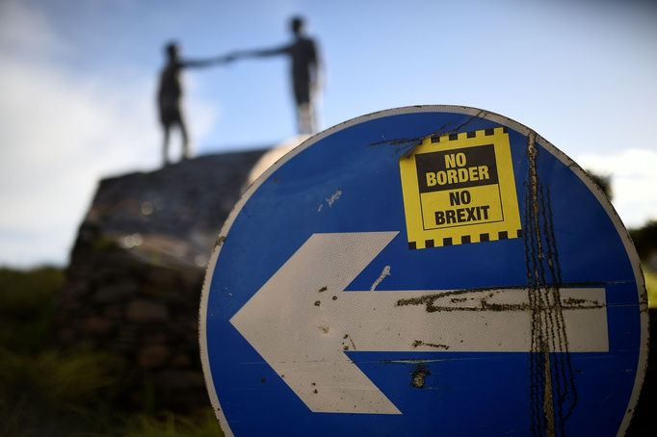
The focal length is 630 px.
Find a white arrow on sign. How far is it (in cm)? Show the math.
Location: (381, 321)
Edge pixels: (230, 321), (606, 319)
Size in pixels = sqrt((606 - 230)^2 + (321 - 319)^2) = 376 px
Real size: about 49.7 cm
Depth = focal length * real size / size in pixels = 630 * 49.7 / 376 = 83.3 cm
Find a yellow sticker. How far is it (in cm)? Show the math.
Location: (459, 190)
Edge pixels: (407, 233), (510, 148)
Size in pixels = sqrt((510 - 407)^2 + (233 - 148)^2) = 134 px
Real size: about 17.8 cm
Depth = focal length * real size / size in pixels = 630 * 17.8 / 134 = 83.7 cm
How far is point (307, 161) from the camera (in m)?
0.868
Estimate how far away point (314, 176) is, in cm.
85.9
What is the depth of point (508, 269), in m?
0.816
